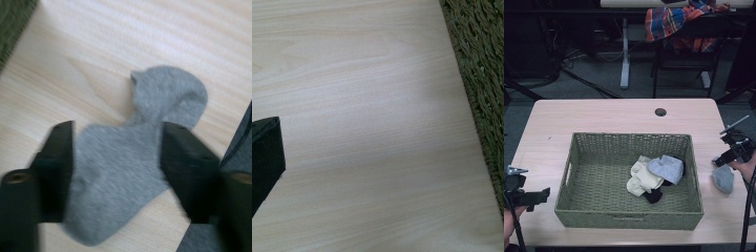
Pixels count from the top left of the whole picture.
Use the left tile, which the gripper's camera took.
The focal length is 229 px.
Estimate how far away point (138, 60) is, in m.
0.179
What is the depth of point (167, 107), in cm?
16.3
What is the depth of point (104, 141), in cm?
15.7
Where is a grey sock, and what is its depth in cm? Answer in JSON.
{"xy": [128, 157], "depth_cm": 16.2}
